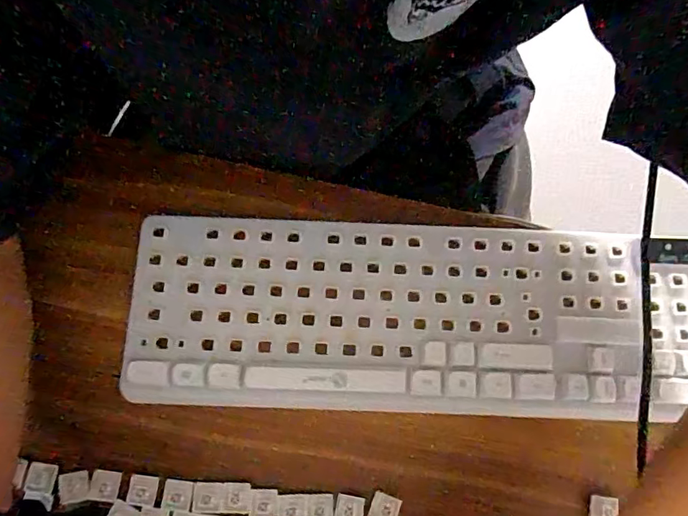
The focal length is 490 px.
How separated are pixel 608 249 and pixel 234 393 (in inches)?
11.16

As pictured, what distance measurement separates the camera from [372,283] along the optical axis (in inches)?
13.47

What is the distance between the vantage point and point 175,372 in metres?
0.322

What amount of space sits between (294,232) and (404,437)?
0.529 feet

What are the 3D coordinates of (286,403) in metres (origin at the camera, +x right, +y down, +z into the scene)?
(-0.038, 0.096, 0.321)

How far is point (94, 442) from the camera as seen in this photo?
317 millimetres

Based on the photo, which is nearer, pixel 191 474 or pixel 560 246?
pixel 191 474

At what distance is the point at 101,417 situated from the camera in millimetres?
321

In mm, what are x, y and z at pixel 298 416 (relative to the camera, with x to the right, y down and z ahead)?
(-31, 108, 331)

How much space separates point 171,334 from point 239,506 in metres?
0.119

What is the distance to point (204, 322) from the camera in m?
0.333

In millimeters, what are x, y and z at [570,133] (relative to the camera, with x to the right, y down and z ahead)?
(240, -131, 511)

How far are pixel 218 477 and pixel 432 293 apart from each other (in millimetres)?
187

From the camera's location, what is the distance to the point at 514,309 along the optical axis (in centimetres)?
34.1

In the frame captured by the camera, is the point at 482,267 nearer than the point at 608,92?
Yes

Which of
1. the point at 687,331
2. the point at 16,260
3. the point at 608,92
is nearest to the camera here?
the point at 16,260

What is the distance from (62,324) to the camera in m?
0.325

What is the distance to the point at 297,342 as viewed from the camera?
33.1cm

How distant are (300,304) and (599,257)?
8.65 inches

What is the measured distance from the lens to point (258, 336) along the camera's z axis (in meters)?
0.331

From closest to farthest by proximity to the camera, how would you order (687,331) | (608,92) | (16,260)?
(16,260) < (687,331) < (608,92)

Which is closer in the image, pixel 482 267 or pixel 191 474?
pixel 191 474
